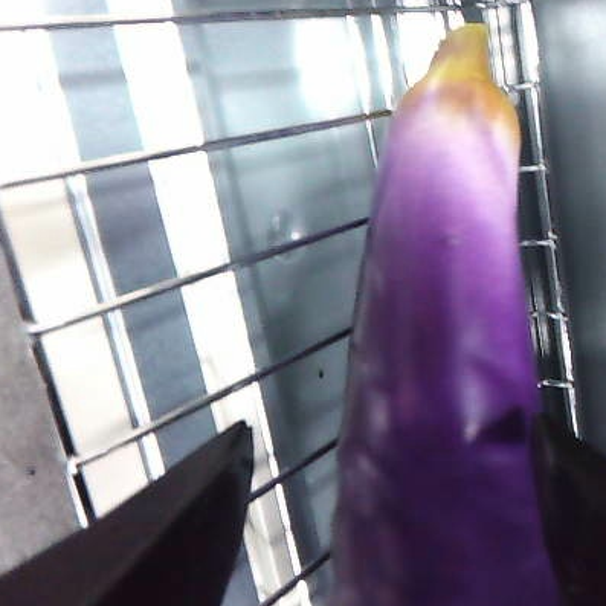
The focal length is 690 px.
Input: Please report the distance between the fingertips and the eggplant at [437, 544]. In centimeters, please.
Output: 1.8
